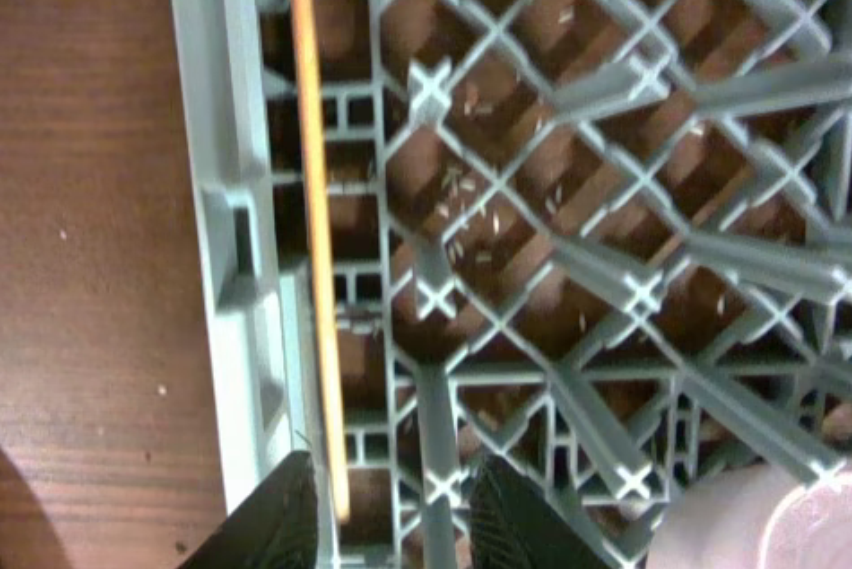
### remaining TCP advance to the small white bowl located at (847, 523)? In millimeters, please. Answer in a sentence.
Projected onto the approach axis, the distance from the fingertips to the small white bowl located at (847, 523) comes to 62 millimeters.

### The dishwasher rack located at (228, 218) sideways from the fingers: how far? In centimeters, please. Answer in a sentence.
To be in line with the dishwasher rack located at (228, 218), the fingertips should slide 4.3 centimeters to the left.

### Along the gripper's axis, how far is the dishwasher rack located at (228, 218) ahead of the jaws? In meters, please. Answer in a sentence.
Measured along the approach axis, the fingertips are short of the dishwasher rack located at (228, 218) by 0.072 meters.

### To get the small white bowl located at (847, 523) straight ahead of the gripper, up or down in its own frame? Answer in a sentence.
To aim directly at the small white bowl located at (847, 523), the end effector must shift, in its own frame, down.

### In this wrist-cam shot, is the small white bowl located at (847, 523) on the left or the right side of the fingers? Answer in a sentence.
Relative to the gripper, the small white bowl located at (847, 523) is on the right.

